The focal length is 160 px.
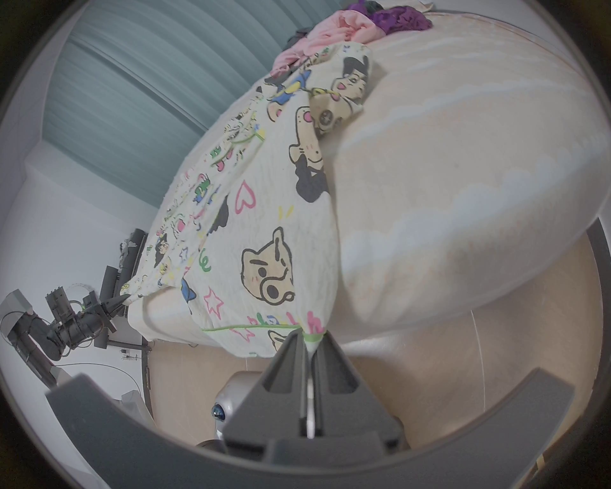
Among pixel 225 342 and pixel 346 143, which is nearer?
pixel 346 143

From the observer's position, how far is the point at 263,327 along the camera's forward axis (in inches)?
3.77

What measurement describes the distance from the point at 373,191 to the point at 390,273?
1.56 inches

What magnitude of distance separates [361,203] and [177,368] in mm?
1634

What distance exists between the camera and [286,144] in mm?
96

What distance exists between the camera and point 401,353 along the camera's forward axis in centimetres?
34.3

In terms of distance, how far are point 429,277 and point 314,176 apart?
7.4 centimetres

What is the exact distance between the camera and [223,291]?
11.3cm

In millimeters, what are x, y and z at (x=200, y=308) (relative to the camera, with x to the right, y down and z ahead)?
(-93, 56, 127)

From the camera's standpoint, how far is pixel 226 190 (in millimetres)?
170

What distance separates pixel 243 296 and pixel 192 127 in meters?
1.968

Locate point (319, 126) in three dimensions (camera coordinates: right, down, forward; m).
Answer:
(0.011, -0.088, 0.106)

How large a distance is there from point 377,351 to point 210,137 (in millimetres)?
1074

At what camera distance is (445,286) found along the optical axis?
6.2 centimetres

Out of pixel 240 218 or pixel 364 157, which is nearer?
pixel 364 157

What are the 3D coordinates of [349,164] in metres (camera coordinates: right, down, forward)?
(0.026, -0.047, 0.089)

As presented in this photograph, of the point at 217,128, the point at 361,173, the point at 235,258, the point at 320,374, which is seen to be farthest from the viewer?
the point at 217,128

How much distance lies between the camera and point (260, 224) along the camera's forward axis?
0.321ft

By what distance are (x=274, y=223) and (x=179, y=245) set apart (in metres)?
0.216

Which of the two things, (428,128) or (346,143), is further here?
(346,143)

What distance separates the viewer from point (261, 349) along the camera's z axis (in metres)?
0.107

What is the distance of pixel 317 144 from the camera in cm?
9.1

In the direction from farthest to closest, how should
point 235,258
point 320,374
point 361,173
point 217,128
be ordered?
point 217,128 > point 235,258 > point 361,173 > point 320,374
